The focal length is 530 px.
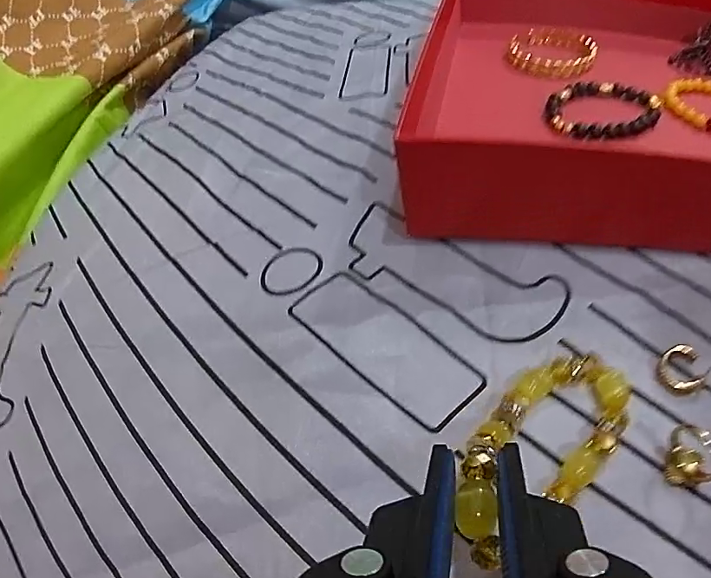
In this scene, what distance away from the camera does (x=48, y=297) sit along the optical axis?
0.24m

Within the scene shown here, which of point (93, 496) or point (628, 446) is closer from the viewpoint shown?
point (628, 446)

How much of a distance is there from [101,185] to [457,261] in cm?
22.0

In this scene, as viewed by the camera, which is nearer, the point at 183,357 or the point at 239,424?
the point at 239,424

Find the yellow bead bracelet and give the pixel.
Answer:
[591,418]

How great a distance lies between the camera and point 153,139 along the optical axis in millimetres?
317

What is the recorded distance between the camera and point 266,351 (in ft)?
0.64

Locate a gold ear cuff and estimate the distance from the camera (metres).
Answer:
[676,364], 0.160 metres

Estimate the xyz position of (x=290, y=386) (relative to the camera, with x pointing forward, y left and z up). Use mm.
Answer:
(184, 24, -34)

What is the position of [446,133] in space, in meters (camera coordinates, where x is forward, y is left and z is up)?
(0.262, -0.044, 0.080)

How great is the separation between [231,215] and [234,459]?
12.4cm

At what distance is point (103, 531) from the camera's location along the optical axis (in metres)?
0.16

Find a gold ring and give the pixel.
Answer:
[688, 457]

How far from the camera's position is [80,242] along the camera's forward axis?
0.859 feet

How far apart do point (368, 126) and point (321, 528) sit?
20.8 centimetres

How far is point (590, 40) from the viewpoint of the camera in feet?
1.00

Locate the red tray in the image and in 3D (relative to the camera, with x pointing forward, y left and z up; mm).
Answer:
(648,210), at (176, -107, 31)

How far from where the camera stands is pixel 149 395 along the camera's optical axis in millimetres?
192

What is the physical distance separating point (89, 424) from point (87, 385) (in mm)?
18

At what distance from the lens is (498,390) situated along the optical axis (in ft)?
0.56

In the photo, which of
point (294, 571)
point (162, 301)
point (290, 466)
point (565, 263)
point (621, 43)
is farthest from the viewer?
point (621, 43)
